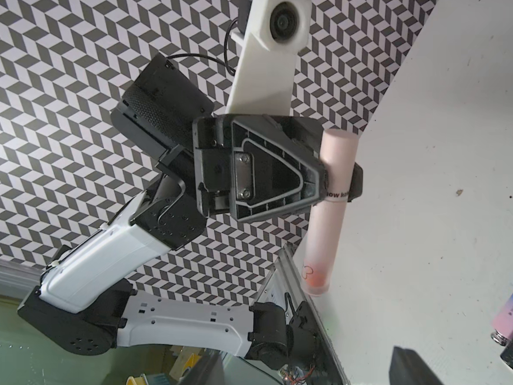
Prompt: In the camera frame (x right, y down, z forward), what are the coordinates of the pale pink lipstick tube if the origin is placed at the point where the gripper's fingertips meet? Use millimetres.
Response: [18, -28, 68]

